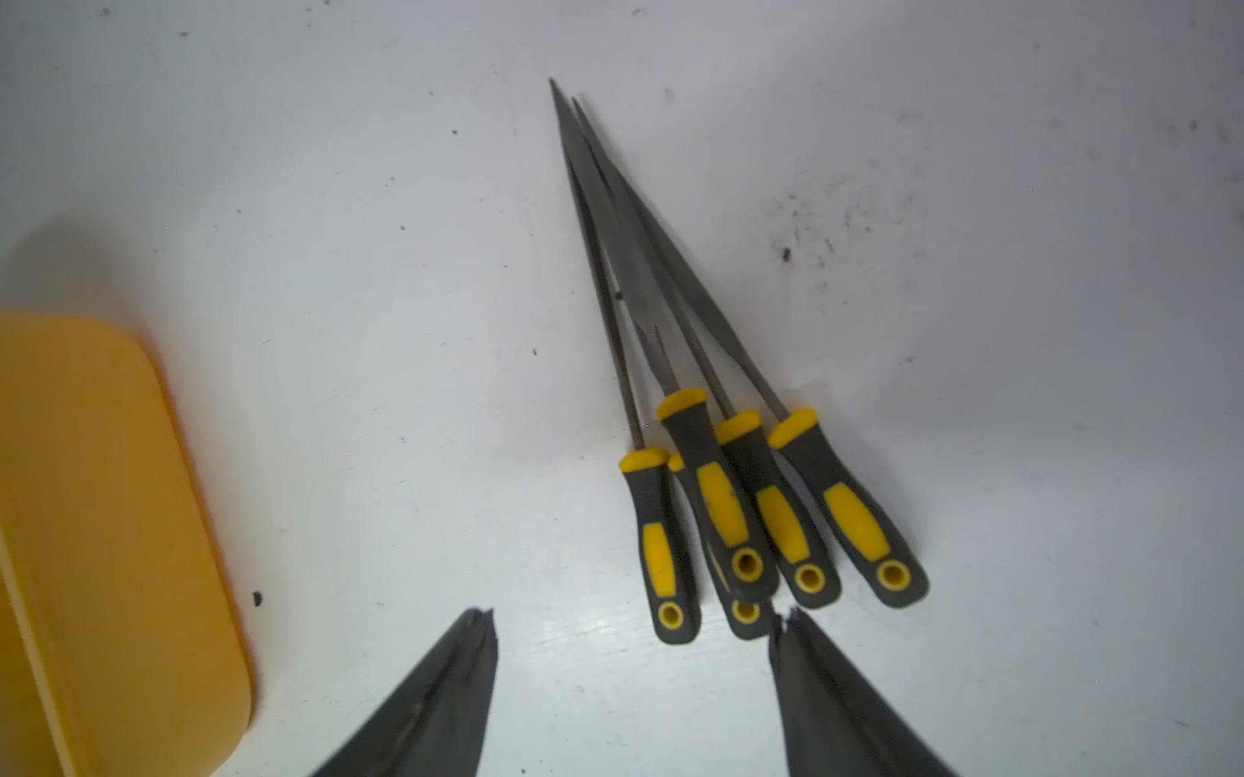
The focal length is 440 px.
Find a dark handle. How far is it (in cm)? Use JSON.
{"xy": [862, 524], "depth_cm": 12.4}
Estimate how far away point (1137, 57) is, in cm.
11.3
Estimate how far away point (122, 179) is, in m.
0.217
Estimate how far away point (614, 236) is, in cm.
15.1
